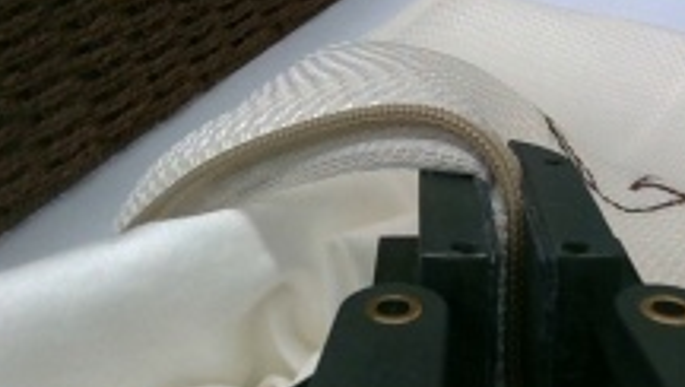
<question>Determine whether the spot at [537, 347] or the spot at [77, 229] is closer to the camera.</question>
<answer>Of the spot at [77, 229] and the spot at [537, 347], the one nearer the lens is the spot at [537, 347].</answer>
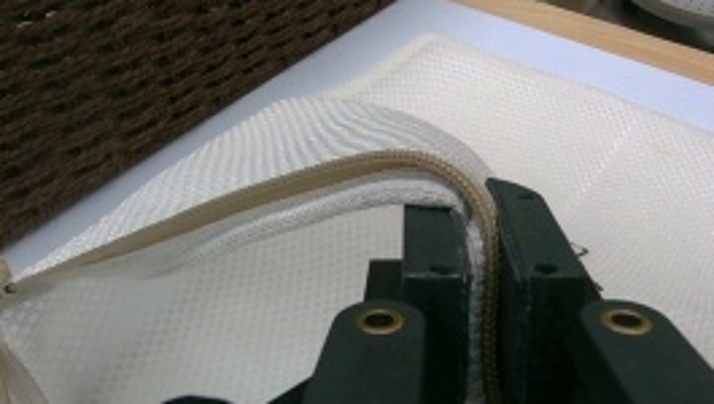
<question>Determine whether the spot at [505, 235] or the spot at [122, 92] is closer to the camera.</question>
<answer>Of the spot at [122, 92] and the spot at [505, 235], the one nearer the lens is the spot at [505, 235].</answer>
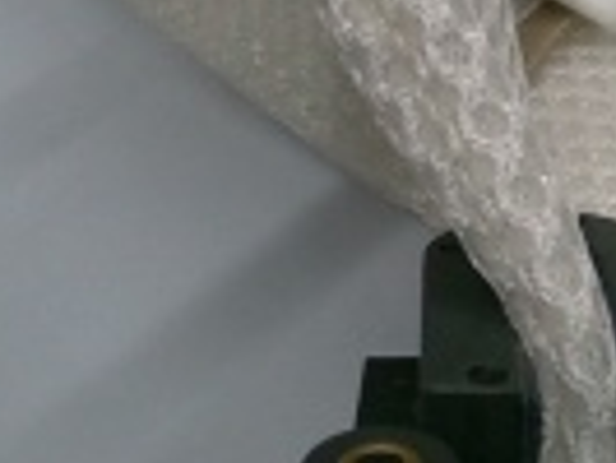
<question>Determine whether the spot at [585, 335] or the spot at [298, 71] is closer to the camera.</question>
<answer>Of the spot at [298, 71] and the spot at [585, 335], the one nearer the lens is the spot at [585, 335].</answer>
